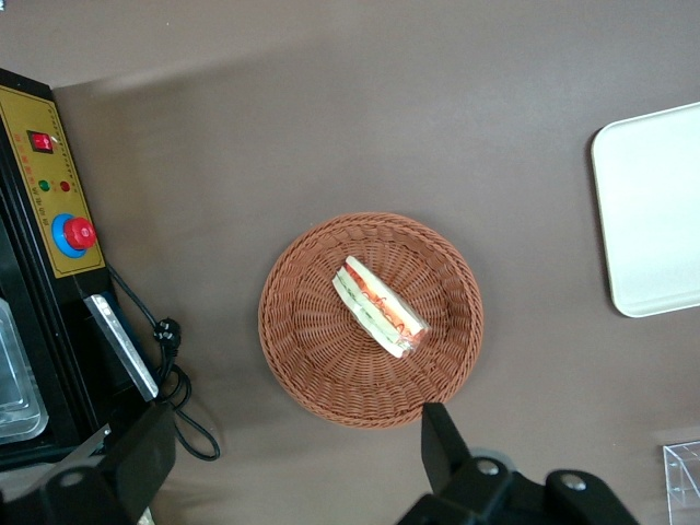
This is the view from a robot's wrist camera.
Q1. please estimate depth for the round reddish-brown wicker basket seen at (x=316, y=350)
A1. approximately 60.6 centimetres

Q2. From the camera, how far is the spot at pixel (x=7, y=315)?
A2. approximately 49.1 centimetres

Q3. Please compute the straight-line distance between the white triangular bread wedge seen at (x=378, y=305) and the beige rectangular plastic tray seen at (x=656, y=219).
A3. approximately 39.6 centimetres

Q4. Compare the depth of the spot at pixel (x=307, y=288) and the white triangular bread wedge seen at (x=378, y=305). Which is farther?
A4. the spot at pixel (x=307, y=288)

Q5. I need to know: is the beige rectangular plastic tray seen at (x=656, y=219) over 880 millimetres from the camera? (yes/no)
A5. no

